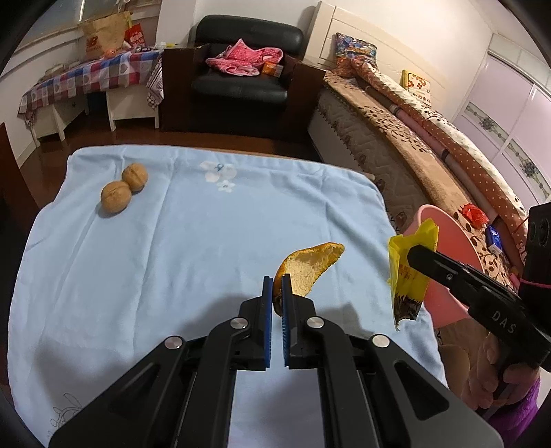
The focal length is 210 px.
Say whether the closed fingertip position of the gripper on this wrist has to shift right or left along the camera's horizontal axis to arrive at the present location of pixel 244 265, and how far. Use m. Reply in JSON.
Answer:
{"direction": "left", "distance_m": 0.031}

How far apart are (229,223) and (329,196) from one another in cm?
15.0

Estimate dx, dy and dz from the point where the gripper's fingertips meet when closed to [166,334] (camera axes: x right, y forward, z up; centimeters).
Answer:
(-9.2, 1.4, -5.5)

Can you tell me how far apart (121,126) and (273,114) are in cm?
105.8

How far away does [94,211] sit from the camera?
184mm

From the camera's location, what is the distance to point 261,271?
0.207m

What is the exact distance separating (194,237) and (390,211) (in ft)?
2.124

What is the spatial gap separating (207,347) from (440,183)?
2.237ft

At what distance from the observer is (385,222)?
0.970ft

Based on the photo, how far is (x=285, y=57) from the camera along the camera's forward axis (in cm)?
108.5

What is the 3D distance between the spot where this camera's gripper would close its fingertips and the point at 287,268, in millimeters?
13

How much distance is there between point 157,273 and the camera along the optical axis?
6.88 inches

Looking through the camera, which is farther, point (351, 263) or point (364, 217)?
point (364, 217)

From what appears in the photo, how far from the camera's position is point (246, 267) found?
20.6 cm

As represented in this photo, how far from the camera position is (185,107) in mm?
991

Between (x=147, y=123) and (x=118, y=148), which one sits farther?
(x=147, y=123)

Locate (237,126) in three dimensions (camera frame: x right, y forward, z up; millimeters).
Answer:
(-228, 1154, 601)

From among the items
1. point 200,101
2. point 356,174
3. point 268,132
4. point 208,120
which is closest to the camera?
point 356,174

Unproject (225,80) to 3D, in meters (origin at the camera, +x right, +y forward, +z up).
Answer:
(-0.279, 0.939, 0.803)

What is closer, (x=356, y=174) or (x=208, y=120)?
(x=356, y=174)

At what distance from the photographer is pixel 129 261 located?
0.171 meters

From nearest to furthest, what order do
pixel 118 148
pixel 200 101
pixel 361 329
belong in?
1. pixel 361 329
2. pixel 118 148
3. pixel 200 101

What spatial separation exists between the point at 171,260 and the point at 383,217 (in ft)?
0.966

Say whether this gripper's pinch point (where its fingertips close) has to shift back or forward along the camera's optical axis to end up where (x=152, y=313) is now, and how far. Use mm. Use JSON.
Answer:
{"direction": "forward", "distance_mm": 21}

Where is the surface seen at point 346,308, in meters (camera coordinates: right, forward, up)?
(0.074, 0.203, -0.086)

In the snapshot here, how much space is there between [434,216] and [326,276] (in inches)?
11.32

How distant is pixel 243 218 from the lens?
0.787 ft
